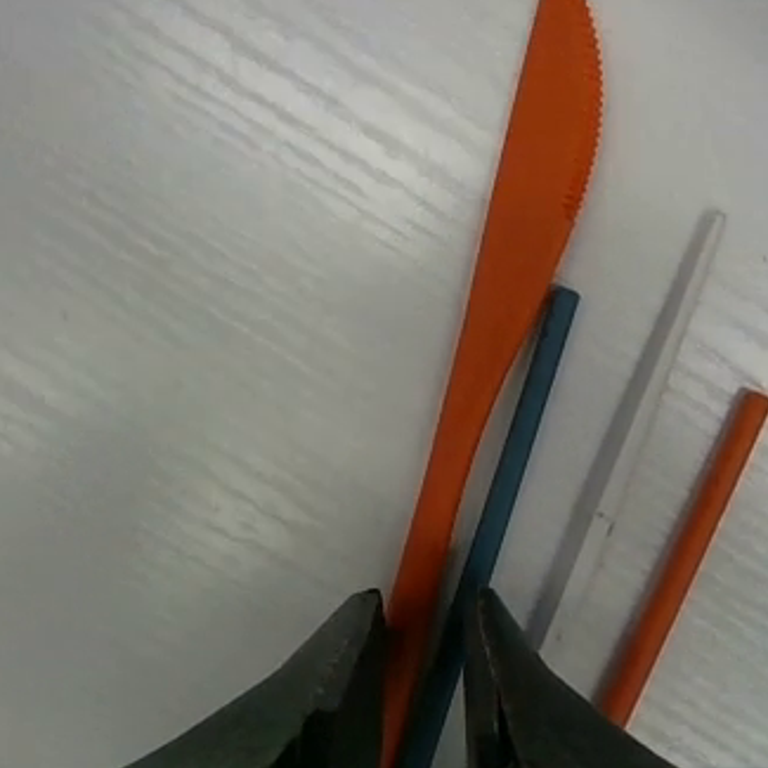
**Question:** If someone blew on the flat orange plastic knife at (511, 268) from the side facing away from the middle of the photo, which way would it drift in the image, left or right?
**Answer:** left

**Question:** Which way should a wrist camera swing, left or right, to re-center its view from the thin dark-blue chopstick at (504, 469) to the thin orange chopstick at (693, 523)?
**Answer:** right

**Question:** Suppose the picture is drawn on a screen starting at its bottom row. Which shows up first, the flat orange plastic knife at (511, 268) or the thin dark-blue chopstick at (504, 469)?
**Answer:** the thin dark-blue chopstick

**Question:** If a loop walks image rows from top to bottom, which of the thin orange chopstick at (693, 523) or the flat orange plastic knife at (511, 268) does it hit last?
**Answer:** the thin orange chopstick

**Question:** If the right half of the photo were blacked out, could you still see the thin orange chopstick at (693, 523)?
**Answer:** no

